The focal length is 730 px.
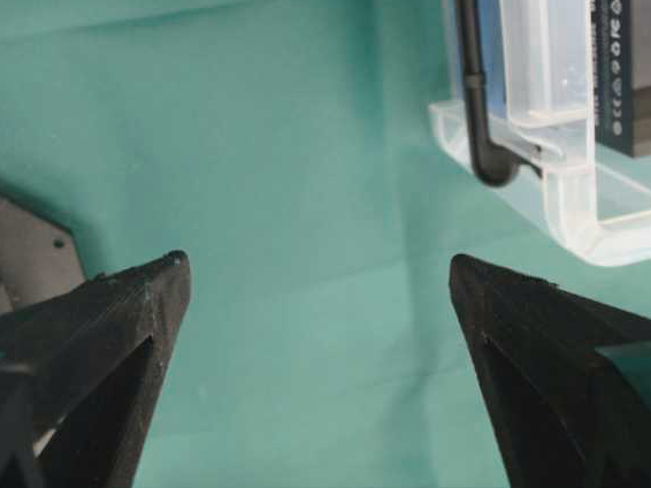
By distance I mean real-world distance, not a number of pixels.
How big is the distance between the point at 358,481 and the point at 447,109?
0.795ft

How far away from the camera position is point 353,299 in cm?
42.2

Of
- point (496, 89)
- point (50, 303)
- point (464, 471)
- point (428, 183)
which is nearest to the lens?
point (50, 303)

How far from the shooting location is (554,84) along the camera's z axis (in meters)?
0.243

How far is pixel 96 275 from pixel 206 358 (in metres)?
0.078

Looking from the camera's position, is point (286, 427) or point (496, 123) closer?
point (496, 123)

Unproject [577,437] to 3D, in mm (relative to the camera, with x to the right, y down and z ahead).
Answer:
(35, 27, 103)

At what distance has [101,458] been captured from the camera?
0.415 feet

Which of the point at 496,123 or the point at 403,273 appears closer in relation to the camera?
the point at 496,123

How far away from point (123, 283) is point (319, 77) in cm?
26.0

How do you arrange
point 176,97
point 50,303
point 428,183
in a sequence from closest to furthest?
1. point 50,303
2. point 176,97
3. point 428,183

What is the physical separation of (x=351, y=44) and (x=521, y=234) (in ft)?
0.491

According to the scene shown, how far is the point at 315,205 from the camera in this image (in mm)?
399

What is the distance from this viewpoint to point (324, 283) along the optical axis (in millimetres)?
416

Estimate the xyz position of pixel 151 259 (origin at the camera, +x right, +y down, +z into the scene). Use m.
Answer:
(-0.094, 0.008, 0.393)

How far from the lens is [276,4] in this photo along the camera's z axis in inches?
14.18

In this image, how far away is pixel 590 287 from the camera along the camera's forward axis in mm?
448

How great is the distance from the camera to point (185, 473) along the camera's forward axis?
446 mm

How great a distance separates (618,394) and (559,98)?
0.173 metres

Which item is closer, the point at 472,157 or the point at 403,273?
the point at 472,157

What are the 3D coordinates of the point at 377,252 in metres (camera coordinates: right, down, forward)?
(0.030, 0.005, 0.415)

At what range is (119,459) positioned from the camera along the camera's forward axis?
127mm

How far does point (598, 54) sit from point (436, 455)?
272 mm
